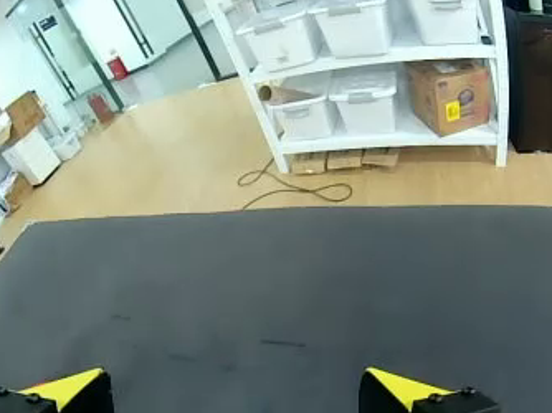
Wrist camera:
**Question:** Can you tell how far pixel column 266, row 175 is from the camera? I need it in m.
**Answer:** 1.877 m

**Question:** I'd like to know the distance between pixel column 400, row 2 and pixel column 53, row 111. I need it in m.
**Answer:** 4.284 m

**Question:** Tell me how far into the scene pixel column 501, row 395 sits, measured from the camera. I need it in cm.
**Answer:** 20.1 cm

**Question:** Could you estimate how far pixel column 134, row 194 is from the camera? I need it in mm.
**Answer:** 2289 mm

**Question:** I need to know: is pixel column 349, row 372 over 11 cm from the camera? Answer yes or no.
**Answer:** yes

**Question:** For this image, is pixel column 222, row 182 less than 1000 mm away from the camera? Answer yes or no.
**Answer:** no

